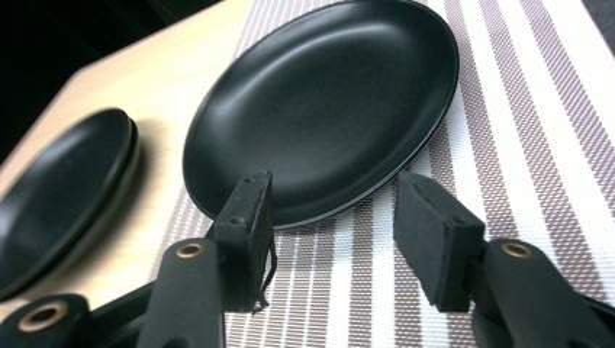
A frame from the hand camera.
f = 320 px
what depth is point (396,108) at 21.0 centimetres
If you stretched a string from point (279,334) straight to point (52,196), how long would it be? 33.2 centimetres
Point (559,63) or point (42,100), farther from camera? point (42,100)
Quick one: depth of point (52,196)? 35.2 centimetres
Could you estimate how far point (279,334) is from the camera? 16.9 centimetres
